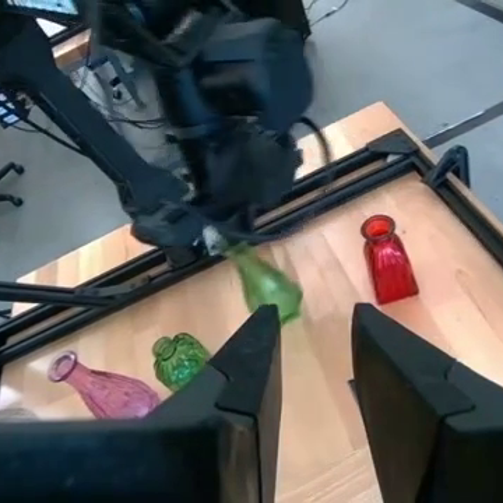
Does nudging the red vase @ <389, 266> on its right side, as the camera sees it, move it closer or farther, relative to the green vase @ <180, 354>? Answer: Closer
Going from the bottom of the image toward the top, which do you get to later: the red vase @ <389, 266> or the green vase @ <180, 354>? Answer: The red vase
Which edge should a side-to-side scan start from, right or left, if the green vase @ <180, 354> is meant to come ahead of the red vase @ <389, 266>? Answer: Left
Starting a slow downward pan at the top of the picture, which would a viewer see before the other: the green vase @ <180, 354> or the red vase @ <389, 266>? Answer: The red vase
